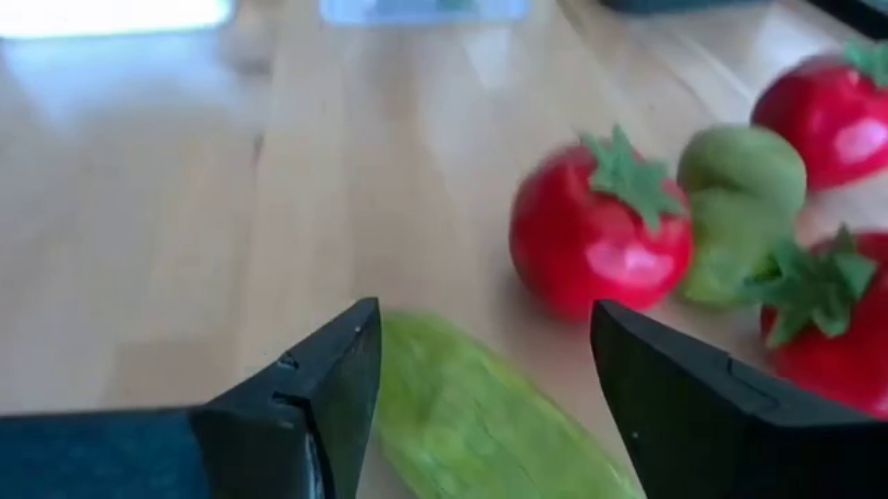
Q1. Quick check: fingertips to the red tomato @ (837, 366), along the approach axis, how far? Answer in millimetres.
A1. 22

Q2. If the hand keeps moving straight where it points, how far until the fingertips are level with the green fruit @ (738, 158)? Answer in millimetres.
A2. 113

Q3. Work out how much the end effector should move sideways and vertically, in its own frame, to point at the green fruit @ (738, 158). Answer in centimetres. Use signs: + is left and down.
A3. (-12.5, -2.3)

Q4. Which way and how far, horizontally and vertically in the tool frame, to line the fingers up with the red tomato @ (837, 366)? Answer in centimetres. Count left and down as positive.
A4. (-11.1, 2.7)

